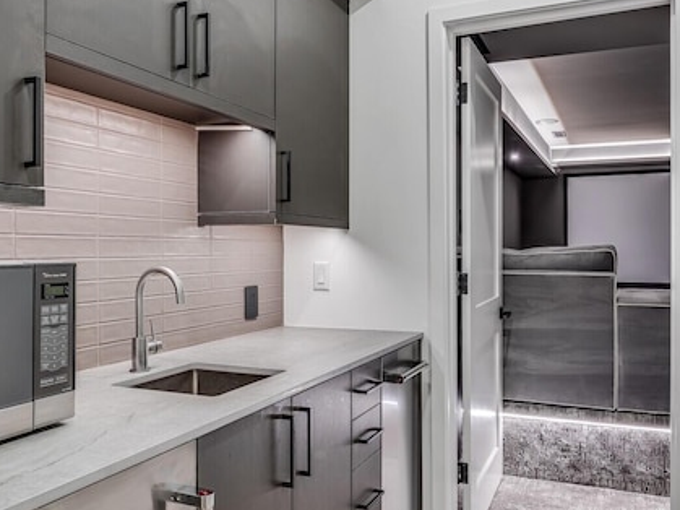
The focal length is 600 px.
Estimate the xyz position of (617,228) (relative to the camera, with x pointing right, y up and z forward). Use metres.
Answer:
(3.71, 0.36, 7.74)

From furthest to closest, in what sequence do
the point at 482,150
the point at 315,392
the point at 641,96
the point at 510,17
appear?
the point at 641,96
the point at 482,150
the point at 510,17
the point at 315,392

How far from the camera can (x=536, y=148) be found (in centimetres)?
615

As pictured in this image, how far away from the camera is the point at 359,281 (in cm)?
246

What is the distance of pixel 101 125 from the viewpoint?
1.74 metres

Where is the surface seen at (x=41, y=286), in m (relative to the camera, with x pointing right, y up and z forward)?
(-0.52, -0.06, 1.10)

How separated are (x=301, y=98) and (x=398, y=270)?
77cm

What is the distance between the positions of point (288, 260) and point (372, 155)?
58 centimetres

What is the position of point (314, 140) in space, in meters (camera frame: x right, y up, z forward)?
(-0.09, 0.42, 2.21)

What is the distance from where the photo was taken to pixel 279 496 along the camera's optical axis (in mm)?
1418

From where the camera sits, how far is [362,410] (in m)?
1.84

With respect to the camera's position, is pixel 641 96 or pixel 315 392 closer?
pixel 315 392

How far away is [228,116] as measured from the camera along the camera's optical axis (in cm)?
176

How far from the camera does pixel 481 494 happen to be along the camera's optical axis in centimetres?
260

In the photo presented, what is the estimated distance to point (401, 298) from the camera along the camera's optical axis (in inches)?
94.1

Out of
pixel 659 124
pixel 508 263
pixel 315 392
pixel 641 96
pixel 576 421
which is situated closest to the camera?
pixel 315 392

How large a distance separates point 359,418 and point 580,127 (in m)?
5.39

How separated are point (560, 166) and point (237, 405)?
7257mm

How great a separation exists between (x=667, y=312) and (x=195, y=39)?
3180 mm

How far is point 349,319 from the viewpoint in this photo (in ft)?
8.11

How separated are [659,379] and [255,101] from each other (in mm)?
2985

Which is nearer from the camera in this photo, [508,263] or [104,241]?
[104,241]

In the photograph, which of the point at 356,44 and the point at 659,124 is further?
the point at 659,124
